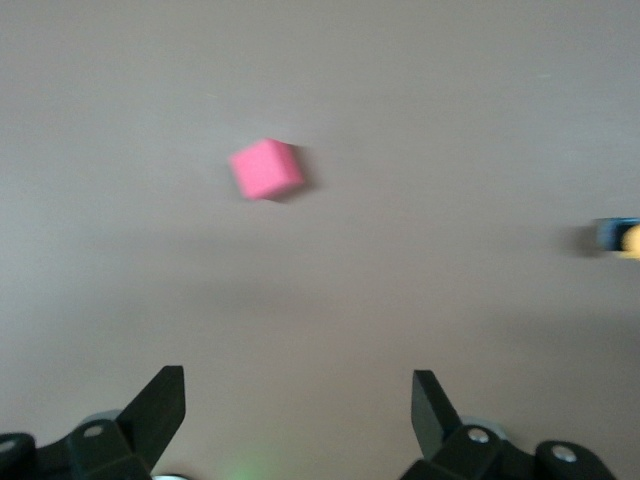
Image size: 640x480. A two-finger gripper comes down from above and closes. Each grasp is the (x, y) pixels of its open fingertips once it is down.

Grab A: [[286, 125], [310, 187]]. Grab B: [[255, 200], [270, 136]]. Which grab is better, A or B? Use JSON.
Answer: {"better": "B", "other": "slips"}

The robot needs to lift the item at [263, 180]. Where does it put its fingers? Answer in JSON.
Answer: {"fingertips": [[259, 139], [274, 203]]}

